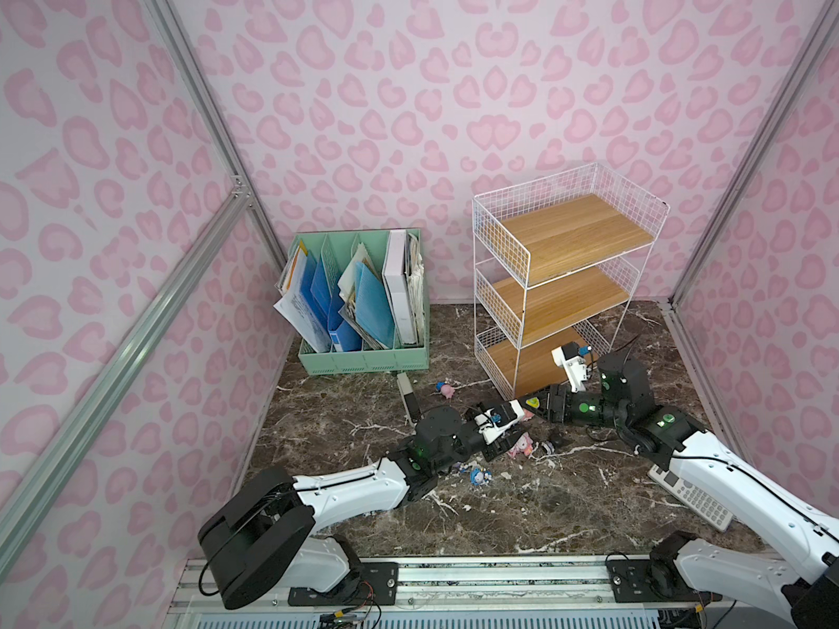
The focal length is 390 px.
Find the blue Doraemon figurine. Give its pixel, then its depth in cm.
(478, 477), 86.0 cm
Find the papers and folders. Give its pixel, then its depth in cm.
(368, 308), 95.7 cm
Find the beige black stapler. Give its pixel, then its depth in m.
(407, 393), 0.976 m
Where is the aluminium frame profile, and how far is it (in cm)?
(141, 343), 63.4 cm
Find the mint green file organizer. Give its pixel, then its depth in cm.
(374, 359), 103.1 cm
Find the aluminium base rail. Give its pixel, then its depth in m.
(373, 582), 0.749 m
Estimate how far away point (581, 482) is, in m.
0.88
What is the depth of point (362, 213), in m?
1.04
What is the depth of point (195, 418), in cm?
82.0
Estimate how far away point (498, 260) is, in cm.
74.3
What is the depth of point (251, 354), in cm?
101.5
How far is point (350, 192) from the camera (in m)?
1.00
